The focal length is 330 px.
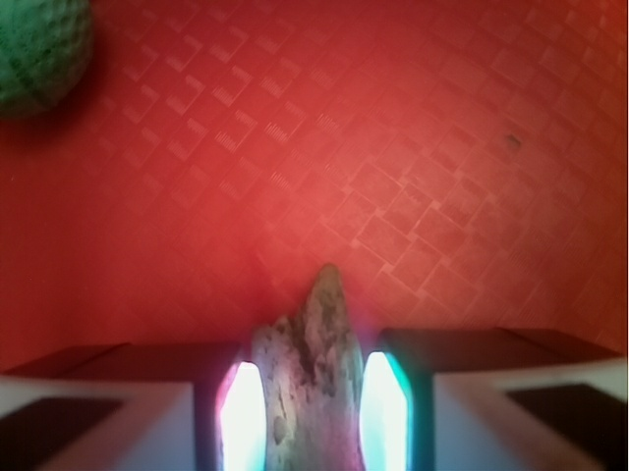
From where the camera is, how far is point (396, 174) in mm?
68

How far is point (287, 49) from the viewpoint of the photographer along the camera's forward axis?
7.3 centimetres

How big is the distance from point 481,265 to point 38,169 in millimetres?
109

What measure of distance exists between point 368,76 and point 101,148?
0.066 meters

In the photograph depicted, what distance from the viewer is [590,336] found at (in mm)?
61

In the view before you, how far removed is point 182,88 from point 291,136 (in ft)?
0.097

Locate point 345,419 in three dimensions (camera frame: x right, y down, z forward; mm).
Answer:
(9, 33, 58)

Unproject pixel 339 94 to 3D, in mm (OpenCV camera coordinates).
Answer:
(9, -32, 71)

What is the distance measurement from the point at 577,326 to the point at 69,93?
0.132m

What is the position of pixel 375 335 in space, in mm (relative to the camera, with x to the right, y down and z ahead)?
(16, 19, 65)

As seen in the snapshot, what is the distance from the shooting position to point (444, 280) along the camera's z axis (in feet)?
0.215

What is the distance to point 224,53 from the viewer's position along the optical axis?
75 mm

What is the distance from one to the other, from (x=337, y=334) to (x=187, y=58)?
7.2 centimetres

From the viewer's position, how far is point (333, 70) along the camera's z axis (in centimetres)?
7.2

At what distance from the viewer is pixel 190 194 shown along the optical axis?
74 millimetres

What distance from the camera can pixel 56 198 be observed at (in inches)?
3.08

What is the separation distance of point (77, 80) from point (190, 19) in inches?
1.23

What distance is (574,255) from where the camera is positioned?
0.063 m
